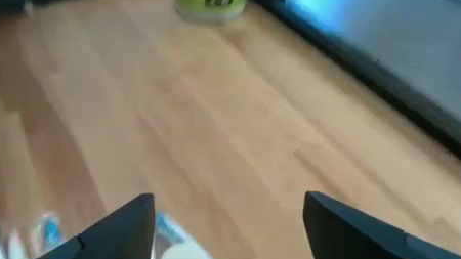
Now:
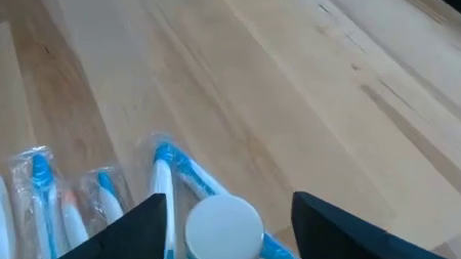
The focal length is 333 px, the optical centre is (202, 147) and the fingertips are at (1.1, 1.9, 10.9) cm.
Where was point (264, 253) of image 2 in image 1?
out of view
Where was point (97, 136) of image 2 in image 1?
[94, 204]
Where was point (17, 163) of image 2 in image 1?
[33, 227]
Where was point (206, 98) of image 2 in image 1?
[177, 168]
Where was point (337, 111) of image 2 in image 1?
[275, 173]
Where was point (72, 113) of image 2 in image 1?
[74, 186]
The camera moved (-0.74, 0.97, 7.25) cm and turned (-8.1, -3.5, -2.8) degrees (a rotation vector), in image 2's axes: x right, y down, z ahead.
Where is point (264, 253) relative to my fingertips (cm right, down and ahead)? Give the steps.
Match in image 1: out of view, so can't triangulate
Depth ≈ 16.4 cm
Right of the camera = (x - centre x) · depth / focal length = (264 - 202) · 16.4 / 333 = 3.1 cm
Down from the camera = (y - centre y) · depth / focal length = (253 - 147) · 16.4 / 333 = 5.2 cm
Offset = (right, down, depth) - fingertips = (3.1, 5.2, 16.4) - (1.1, 1.9, 10.9) = (2.0, 3.3, 5.5) cm
Is that point where the fingertips would close? no
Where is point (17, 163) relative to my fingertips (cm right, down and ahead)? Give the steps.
Match in image 1: (33, 227)
Lens distortion: small
Without the rotation = (33, 227) rotated by (8.1, 3.5, 2.8) degrees = (59, 170)
Parallax in x = 59 - 17 = 42 px
Pixels from centre = 59 - 202 = -143 px
Depth = (focal length · move right - pixels from centre · move ahead) / parallax = (333 · (-0.74) - (-143) · 7.25) / 42 = (-246.42 - (-1036.75)) / 42 = 790.33 / 42 = 18.8 cm
Right of the camera = (x - centre x) · depth / focal length = (17 - 202) · 18.8 / 333 = -10.4 cm
Down from the camera = (y - centre y) · depth / focal length = (163 - 147) · 18.8 / 333 = 0.9 cm
Offset = (right, down, depth) - fingertips = (-10.4, 0.9, 18.8) - (1.1, 1.9, 10.9) = (-11.5, -1.0, 7.9) cm
Is that point where the fingertips would close? no
